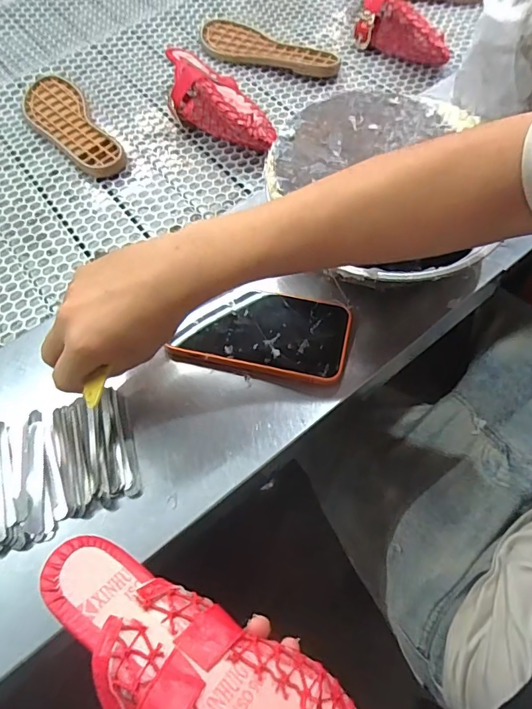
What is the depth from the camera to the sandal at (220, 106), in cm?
57.7
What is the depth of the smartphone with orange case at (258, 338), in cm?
41.2
